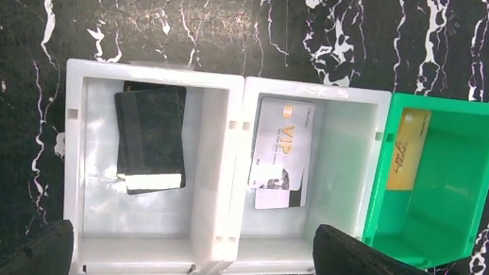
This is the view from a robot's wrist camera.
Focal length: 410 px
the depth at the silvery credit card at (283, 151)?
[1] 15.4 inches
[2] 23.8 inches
1
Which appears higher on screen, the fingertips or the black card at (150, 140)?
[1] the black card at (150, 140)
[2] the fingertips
1
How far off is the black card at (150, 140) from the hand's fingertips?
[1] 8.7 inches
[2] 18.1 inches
1
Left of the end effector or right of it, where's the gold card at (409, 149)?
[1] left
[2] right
2
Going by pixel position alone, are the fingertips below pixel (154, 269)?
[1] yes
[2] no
2
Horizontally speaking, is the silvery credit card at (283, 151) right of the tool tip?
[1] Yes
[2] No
1
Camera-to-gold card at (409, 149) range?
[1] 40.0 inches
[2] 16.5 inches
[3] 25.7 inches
2
